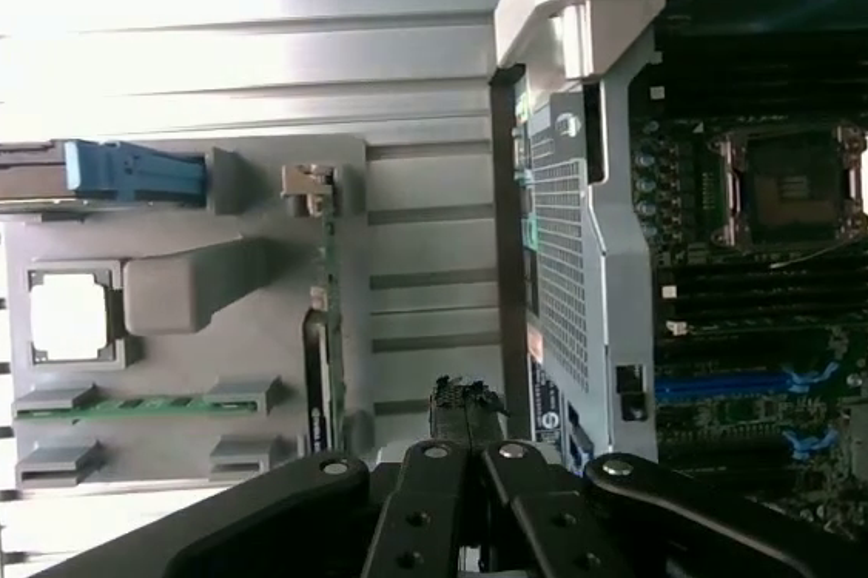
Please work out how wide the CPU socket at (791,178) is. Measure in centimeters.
About 8.2 centimeters, judging by the image.
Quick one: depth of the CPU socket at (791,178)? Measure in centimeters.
The depth is 36.2 centimeters.
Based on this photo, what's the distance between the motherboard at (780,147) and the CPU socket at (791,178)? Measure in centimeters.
Around 2.0 centimeters, point to point.
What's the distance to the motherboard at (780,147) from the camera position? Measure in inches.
14.2 inches or so.
